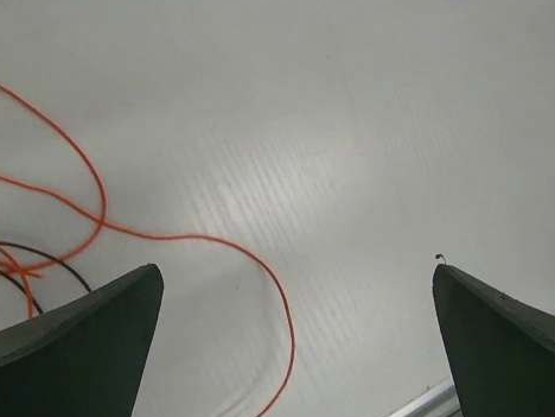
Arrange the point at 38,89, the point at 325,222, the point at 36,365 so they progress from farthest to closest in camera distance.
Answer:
1. the point at 325,222
2. the point at 38,89
3. the point at 36,365

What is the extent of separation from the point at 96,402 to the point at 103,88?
195mm

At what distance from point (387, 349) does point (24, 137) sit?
0.799 ft

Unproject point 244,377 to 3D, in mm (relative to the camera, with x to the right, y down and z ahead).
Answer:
(-19, 99, 271)

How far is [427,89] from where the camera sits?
30.8cm

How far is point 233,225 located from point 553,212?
0.779 ft

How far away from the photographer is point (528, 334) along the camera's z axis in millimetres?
86

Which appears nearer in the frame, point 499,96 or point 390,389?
point 390,389

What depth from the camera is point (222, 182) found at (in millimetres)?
272

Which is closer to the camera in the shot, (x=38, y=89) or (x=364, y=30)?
(x=38, y=89)

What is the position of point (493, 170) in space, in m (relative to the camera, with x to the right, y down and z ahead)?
(0.152, -0.027, 0.320)

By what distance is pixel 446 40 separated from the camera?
0.313 metres

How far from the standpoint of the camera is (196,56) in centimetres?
27.1

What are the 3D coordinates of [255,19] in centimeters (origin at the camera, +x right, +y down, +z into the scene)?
(-1.3, -11.2, 28.0)

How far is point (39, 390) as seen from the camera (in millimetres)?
83

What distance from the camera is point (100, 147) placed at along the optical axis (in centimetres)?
25.6

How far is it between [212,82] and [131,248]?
0.105 meters

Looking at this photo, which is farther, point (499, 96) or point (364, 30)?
point (499, 96)

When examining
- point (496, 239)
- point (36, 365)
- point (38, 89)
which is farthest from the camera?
point (496, 239)

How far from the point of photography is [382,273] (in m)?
0.295

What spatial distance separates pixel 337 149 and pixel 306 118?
2.7 centimetres

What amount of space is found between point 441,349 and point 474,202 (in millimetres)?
103

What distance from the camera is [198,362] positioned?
0.867ft
